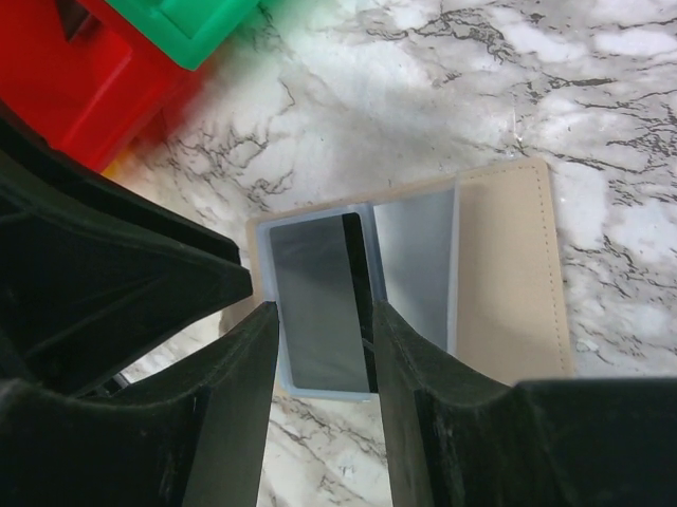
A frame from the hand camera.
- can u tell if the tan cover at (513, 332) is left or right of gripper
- right
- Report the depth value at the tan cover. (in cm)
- 17 cm
